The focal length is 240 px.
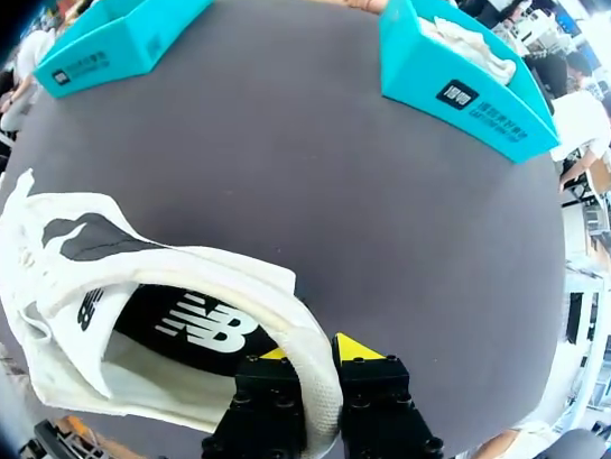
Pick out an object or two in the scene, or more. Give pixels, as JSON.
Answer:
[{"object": "shoe", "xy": [72, 254]}, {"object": "dark insole", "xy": [191, 331]}]

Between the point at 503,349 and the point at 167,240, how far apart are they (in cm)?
57.4

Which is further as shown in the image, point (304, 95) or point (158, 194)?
point (304, 95)

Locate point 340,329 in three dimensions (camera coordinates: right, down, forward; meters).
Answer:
(0.040, 0.116, 0.255)

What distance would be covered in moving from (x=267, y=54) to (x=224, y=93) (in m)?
0.111

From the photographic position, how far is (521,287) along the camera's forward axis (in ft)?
1.007

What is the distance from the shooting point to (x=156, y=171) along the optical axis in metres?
0.260

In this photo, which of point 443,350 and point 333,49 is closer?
point 443,350

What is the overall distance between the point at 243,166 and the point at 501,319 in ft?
1.582

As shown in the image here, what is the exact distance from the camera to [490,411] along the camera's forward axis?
9.93 inches

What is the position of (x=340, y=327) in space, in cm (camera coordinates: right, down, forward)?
(4.0, 11.3, 25.6)

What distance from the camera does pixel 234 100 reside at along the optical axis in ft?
0.955

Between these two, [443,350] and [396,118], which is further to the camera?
[396,118]

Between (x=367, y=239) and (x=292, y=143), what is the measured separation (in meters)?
0.154

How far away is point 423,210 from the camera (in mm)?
298

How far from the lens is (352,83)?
12.69 inches

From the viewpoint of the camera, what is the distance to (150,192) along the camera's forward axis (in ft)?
0.836

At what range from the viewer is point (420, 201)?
0.983 ft
